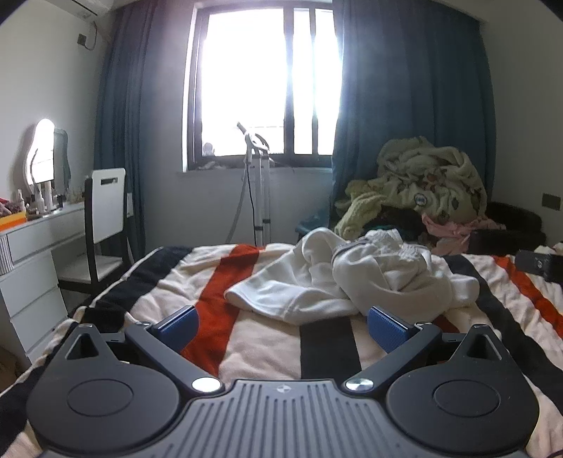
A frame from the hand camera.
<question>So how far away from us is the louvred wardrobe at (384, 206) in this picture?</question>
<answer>I can't see the louvred wardrobe here.</answer>
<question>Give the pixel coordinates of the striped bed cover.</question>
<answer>(253, 349)</answer>
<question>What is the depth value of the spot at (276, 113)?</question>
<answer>Roughly 1.80 meters from the viewpoint.</answer>
